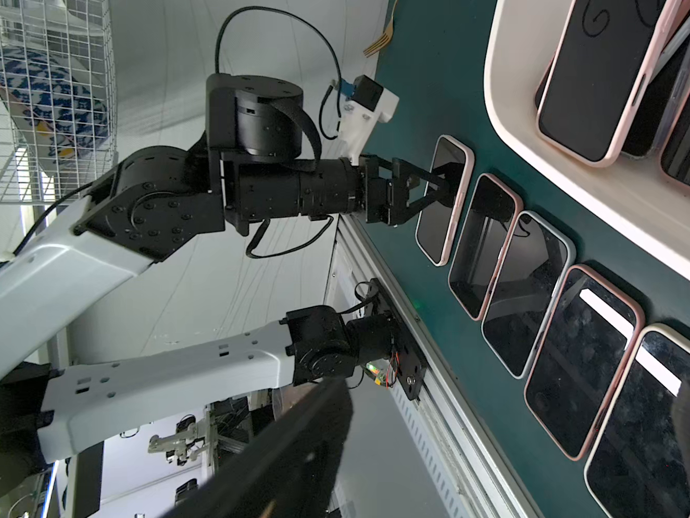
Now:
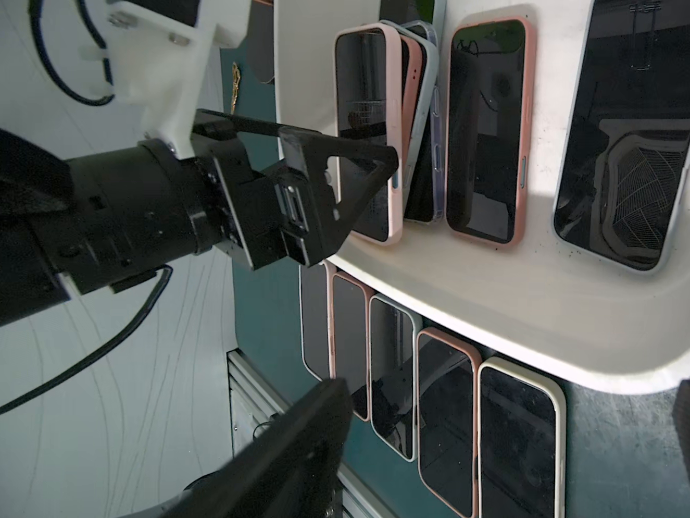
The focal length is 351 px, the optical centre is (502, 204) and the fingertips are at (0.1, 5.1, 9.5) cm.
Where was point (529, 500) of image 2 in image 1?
[662, 477]
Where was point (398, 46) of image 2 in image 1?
out of view
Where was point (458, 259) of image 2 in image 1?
[672, 207]
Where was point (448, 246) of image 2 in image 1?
[657, 190]
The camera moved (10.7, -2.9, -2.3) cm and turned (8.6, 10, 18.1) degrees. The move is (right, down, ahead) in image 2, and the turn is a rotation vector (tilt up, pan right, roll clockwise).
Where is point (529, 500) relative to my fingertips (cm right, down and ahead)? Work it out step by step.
Same point in image 1: (662, 477)
Lens distortion: small
Without the rotation = (662, 477) rotated by (-8.6, -10, -18.1) degrees = (694, 483)
Disparity in x = 694 − 529 = 165 px
Pixels from centre = 694 − 502 = 192 px
Depth = (focal length × move right − pixels from centre × move ahead) ÷ disparity = (351 × 10.7 − 192 × (-2.3)) ÷ 165 = (3755.7 − (-441.6)) ÷ 165 = 4197.3 ÷ 165 = 25.4 cm
Right of the camera ≈ 2.0 cm
Down from the camera ≈ 20.0 cm
From the fingertips = (right, down, depth) − fingertips = (2.0, 20.0, 25.4) − (0.1, 5.1, 9.5) = (1.9, 14.9, 15.9) cm
Is that point where the fingertips would close? no
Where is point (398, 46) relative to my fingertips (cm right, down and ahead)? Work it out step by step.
Same point in image 1: out of view, so can't triangulate
Estimated depth ≈ 24.8 cm
Right of the camera ≈ -7.4 cm
Down from the camera ≈ -10.4 cm
From the fingertips = (right, down, depth) − fingertips = (-7.4, -10.4, 24.8) − (0.1, 5.1, 9.5) = (-7.5, -15.5, 15.3) cm
Is that point where the fingertips would close? no
